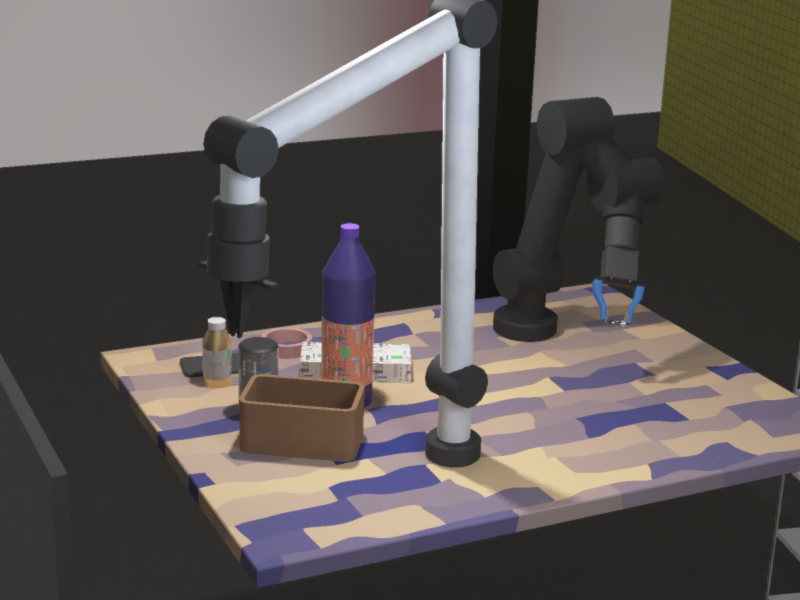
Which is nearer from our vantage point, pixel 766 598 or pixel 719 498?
pixel 766 598

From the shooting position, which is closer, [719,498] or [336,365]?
[336,365]

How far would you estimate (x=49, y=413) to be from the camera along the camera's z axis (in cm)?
428.1

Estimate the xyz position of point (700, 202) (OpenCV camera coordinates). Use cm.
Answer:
(133.5, -43.3, 653.9)

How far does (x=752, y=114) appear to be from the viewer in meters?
6.41

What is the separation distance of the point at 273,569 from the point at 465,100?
708 millimetres

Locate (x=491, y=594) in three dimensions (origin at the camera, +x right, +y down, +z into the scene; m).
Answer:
(0.214, 0.687, 3.435)

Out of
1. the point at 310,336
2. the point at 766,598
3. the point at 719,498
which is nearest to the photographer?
the point at 310,336

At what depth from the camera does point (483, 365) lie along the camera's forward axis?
267.9 cm

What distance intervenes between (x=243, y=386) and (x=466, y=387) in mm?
400

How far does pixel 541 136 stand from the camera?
2.61m

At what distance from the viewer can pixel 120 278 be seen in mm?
5376

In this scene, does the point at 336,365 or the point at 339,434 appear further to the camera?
the point at 336,365

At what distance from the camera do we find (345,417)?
2273 millimetres

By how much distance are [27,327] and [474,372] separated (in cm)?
297.5

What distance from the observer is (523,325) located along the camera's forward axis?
278.1 cm

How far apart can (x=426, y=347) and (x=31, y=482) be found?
987mm

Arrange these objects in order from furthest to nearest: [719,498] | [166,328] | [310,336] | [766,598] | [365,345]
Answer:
[166,328], [719,498], [766,598], [310,336], [365,345]

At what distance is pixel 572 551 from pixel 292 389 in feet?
4.80

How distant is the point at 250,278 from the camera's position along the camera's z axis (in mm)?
1907

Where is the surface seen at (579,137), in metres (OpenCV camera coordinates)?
(0.312, -0.282, 2.555)

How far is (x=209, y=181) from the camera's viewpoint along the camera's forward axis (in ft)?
21.67

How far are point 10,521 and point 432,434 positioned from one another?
2.142 feet
